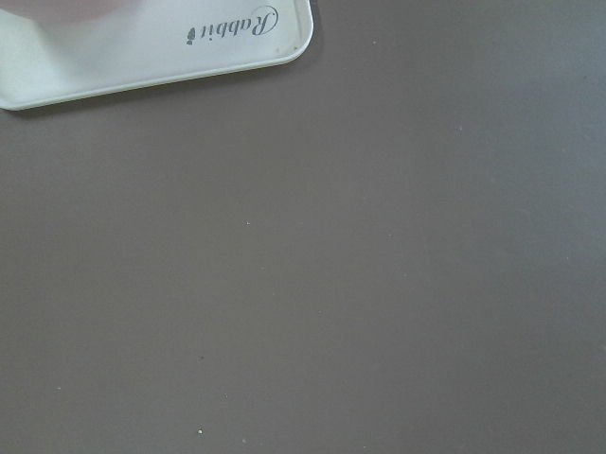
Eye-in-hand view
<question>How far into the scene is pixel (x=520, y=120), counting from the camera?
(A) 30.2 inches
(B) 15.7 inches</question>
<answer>(B) 15.7 inches</answer>
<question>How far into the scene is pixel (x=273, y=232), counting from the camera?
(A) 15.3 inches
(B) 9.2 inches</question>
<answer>(A) 15.3 inches</answer>
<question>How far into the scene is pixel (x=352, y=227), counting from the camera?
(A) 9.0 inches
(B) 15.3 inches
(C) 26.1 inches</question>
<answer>(B) 15.3 inches</answer>
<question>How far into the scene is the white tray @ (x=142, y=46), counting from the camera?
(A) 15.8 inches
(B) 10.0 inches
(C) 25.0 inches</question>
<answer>(A) 15.8 inches</answer>
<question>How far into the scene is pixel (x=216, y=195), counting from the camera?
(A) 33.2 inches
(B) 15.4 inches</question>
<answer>(B) 15.4 inches</answer>
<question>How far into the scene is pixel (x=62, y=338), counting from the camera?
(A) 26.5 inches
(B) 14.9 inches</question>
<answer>(B) 14.9 inches</answer>
